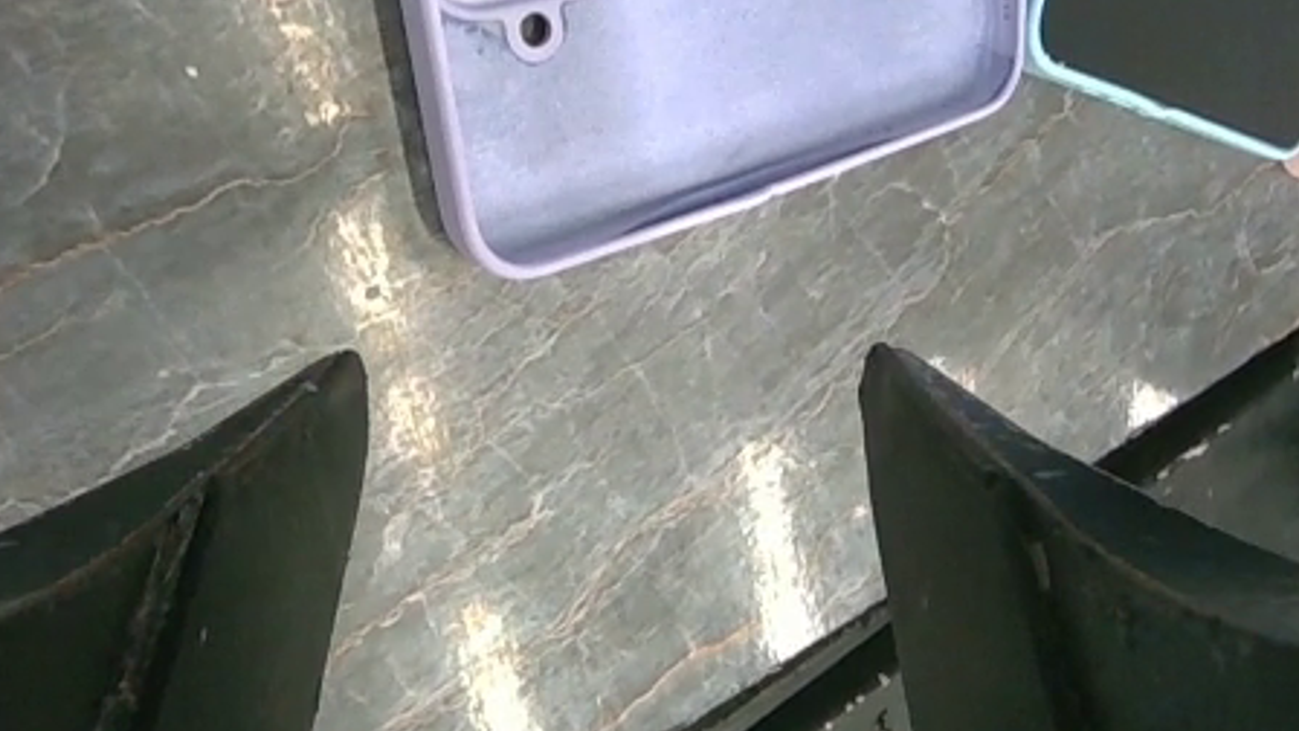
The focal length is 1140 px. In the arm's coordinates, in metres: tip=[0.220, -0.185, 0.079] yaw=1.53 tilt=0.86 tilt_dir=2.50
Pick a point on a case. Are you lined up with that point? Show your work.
Case: pixel (793, 4)
Spot straight below the gripper: (403, 270)
Offset right in the picture ≈ 0.090 m
Offset up in the picture ≈ 0.047 m
Picture right, in the arm's axes = (cos(yaw), sin(yaw)) = (cos(1.53), sin(1.53)) = (0.041, 0.999)
Picture up, in the arm's axes = (-sin(yaw), cos(yaw)) = (-0.999, 0.041)
Move = offset right × picture right + offset up × picture up = 0.090 × (0.041, 0.999) + 0.047 × (-0.999, 0.041) = (-0.043, 0.092) m
Target = tip + move = (0.220, -0.185) + (-0.043, 0.092) = (0.177, -0.093) m
Length of the move = √((-0.043)² + 0.092²) = 0.102 m
Lined up (within 0.02 m)? 0.102 ≥ 0.02, so no
